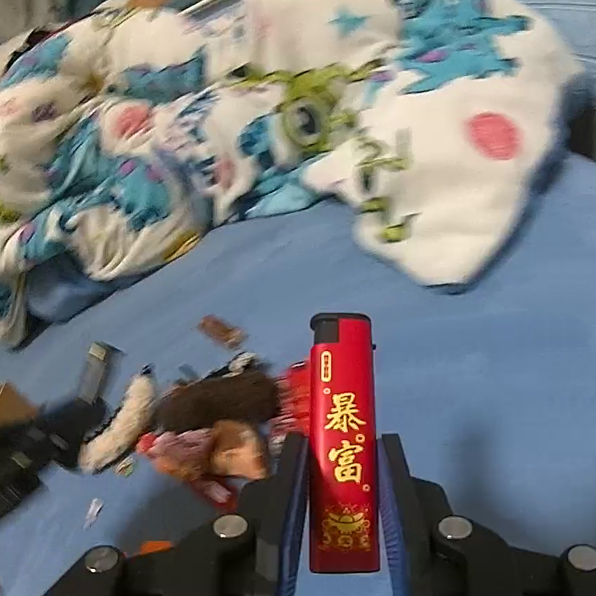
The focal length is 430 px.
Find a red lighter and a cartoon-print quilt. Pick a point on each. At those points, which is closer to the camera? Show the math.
Red lighter: pixel (340, 443), depth ≈ 11.7 cm
Cartoon-print quilt: pixel (223, 128), depth ≈ 63.2 cm
Depths: 11.7 < 63.2
Answer: red lighter
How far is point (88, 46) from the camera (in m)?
0.631
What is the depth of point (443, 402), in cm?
26.2
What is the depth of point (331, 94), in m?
0.567
